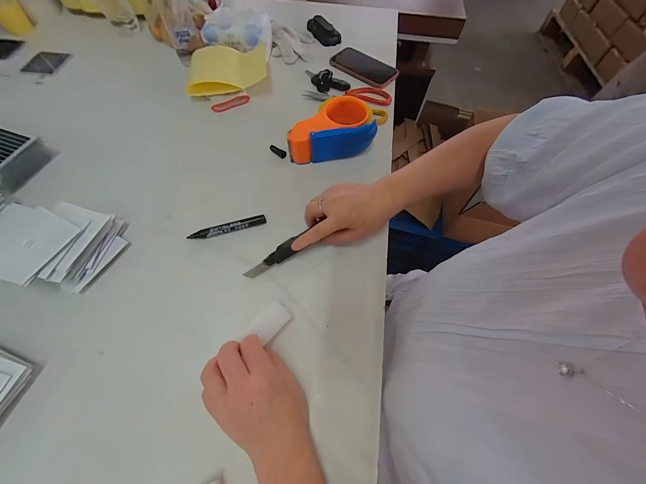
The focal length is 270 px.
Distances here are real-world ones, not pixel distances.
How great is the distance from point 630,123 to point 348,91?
0.47m

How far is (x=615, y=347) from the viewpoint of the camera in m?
0.16

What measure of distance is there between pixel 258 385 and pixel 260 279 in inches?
5.96

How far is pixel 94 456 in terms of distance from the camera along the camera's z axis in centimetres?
28.8

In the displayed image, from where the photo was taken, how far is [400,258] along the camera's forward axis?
3.272ft

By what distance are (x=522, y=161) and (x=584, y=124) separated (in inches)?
2.40

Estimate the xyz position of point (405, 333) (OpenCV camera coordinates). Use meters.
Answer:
(0.101, 0.111, 0.332)

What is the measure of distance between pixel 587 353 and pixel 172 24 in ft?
2.77

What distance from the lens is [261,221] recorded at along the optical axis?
427 mm

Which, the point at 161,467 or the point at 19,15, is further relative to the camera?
the point at 19,15

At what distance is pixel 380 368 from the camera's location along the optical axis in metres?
0.34

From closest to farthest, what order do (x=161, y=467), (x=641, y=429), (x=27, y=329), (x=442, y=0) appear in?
(x=641, y=429) → (x=161, y=467) → (x=27, y=329) → (x=442, y=0)

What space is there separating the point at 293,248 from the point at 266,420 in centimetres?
20.2

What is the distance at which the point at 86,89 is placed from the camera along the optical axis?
540 millimetres

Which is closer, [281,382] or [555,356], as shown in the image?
[555,356]

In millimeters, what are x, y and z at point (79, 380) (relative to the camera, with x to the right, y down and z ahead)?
(-286, 163, 321)

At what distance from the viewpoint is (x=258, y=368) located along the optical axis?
268 millimetres

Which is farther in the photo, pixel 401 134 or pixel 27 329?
pixel 401 134

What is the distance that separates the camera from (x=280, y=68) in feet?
2.04

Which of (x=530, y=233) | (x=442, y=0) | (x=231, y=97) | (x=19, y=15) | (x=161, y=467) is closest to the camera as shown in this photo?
(x=530, y=233)

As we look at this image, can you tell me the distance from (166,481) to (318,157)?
472 mm

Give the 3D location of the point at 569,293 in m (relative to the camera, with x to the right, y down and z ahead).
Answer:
(0.178, 0.037, 0.196)

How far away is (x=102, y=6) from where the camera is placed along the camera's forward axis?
2.008ft
